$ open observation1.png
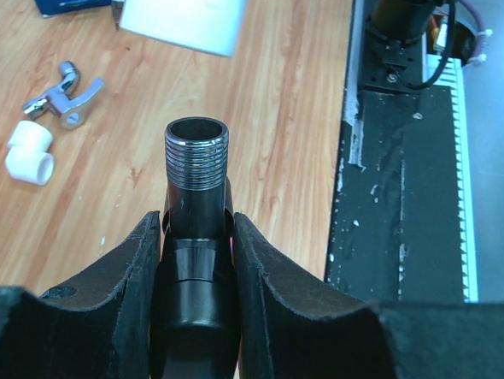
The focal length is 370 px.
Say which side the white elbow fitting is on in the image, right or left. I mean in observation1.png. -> Left
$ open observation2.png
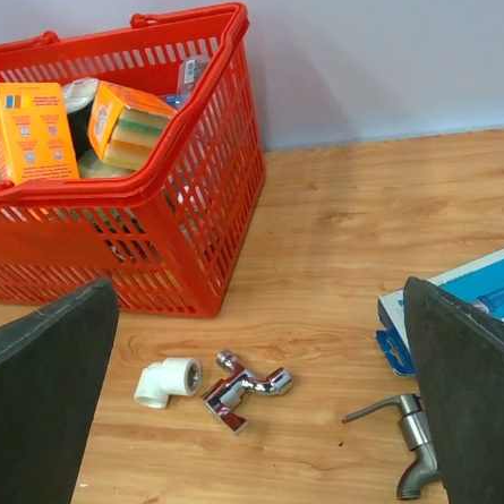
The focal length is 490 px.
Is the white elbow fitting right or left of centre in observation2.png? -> Left
